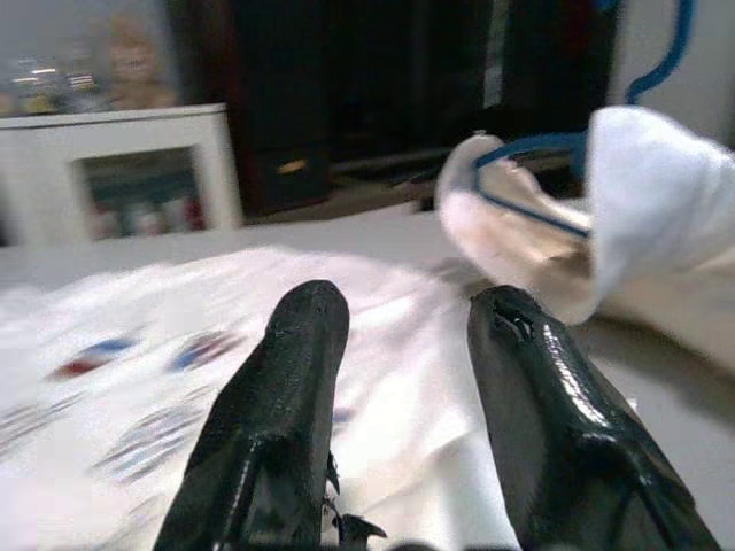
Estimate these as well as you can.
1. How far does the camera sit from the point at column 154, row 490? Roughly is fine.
22 centimetres
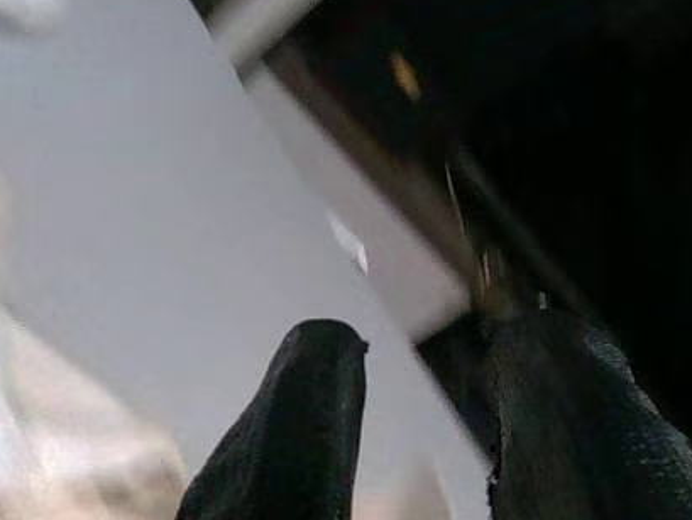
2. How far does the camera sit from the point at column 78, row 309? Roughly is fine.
30 centimetres
